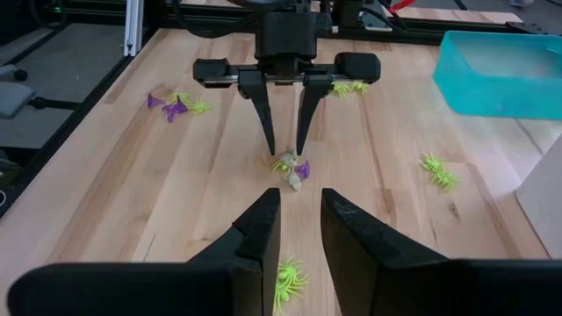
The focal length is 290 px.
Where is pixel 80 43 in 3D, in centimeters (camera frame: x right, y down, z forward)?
(-159.6, -90.7, 226.8)

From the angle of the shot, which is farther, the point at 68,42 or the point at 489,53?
the point at 68,42

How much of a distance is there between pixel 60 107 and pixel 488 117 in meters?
2.101

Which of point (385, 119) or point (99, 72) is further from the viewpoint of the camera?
point (99, 72)

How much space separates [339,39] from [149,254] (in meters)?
0.481

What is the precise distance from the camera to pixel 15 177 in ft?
0.967

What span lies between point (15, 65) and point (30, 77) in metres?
0.233

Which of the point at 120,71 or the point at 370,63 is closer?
the point at 370,63

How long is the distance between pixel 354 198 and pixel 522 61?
1.315 ft

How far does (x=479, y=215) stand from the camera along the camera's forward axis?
288 millimetres

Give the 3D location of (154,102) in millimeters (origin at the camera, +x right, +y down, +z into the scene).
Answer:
(-173, -75, 392)

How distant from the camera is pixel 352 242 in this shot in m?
0.074

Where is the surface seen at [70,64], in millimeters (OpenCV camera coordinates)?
(-1510, -665, 2046)

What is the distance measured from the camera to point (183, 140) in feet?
1.138

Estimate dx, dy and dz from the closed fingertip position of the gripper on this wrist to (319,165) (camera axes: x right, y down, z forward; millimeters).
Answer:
(35, -8, 218)

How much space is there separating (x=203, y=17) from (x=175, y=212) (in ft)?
1.360

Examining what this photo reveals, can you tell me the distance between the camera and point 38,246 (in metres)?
0.252

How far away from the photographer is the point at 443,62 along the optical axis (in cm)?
42.8

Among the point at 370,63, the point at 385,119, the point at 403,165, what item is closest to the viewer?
the point at 370,63

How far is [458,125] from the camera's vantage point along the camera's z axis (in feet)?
1.252

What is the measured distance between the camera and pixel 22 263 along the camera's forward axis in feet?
0.793

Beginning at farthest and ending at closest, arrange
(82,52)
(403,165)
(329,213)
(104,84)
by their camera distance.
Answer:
1. (82,52)
2. (104,84)
3. (403,165)
4. (329,213)

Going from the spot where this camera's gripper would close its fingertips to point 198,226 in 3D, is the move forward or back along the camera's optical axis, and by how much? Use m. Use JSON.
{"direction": "forward", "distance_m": 0.162}

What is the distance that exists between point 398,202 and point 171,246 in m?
0.227

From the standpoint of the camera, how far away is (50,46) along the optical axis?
7.239ft

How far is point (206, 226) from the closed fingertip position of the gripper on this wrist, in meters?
0.187

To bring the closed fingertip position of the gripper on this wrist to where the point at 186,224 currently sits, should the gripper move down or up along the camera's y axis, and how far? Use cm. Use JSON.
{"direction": "down", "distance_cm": 4.6}
